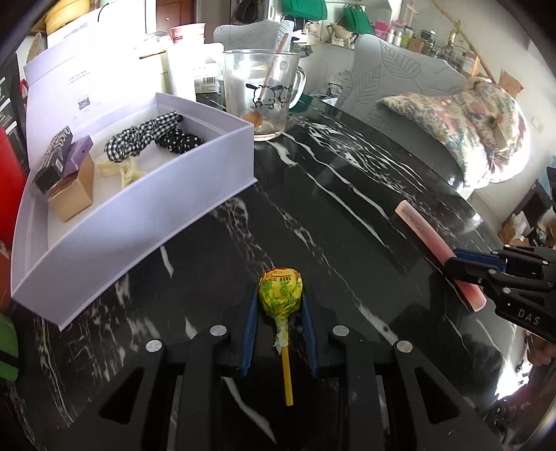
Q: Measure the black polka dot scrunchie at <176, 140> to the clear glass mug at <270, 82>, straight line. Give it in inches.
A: About 4.6 inches
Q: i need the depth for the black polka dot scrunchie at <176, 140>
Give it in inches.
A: About 7.7 inches
